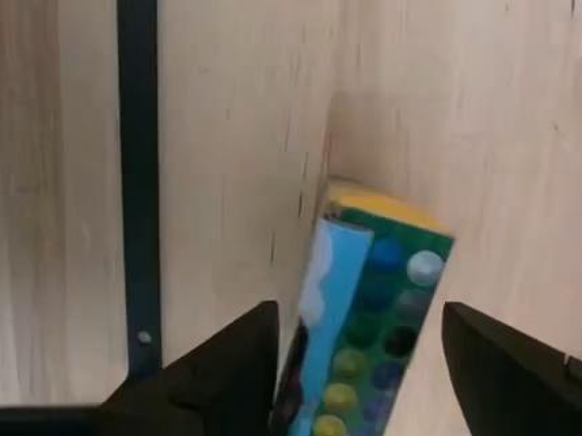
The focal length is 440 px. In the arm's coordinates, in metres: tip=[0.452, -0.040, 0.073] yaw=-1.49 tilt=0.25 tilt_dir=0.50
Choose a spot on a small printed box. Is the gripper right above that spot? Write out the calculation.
Small printed box: at (381, 246)
Going straight down, the gripper lands at: (364, 325)
Gap right in the picture ~ 0.003 m
Gap up in the picture ~ 0.023 m
Picture right, in the arm's axes = (cos(yaw), sin(yaw)) = (cos(-1.49), sin(-1.49)) = (0.081, -0.997)
Picture up, in the arm's axes = (-sin(yaw), cos(yaw)) = (0.997, 0.081)
Move = gap right * picture right + gap up * picture up = 0.003 * (0.081, -0.997) + 0.023 * (0.997, 0.081) = (0.023, -0.001) m
Goal = tip + move = (0.452, -0.040) + (0.023, -0.001) = (0.475, -0.041) m
Distance to move = sqrt(0.023**2 + (-0.001)**2) = 0.023 m
Lined up (within 0.02 m)? 0.023 >= 0.02, so no
